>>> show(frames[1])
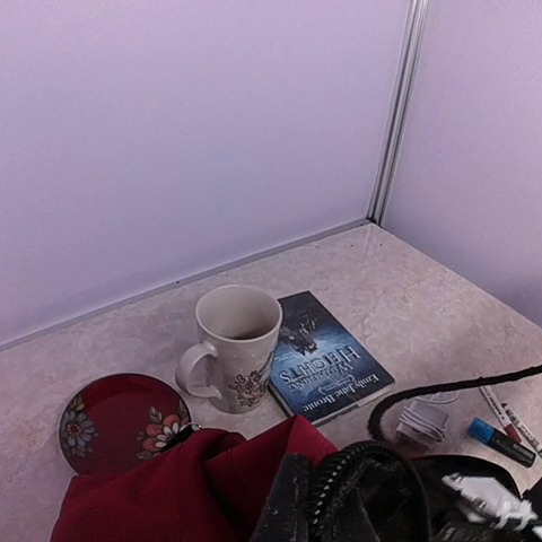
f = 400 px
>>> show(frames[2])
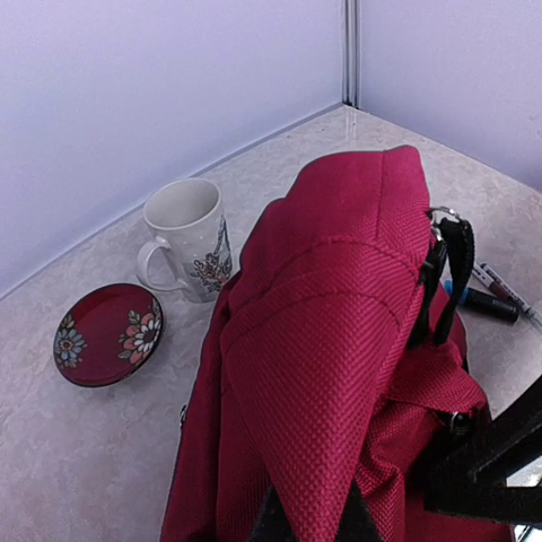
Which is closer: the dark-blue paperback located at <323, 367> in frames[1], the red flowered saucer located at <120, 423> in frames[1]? It's the red flowered saucer.
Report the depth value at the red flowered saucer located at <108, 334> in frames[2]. The depth is 46.7 centimeters.
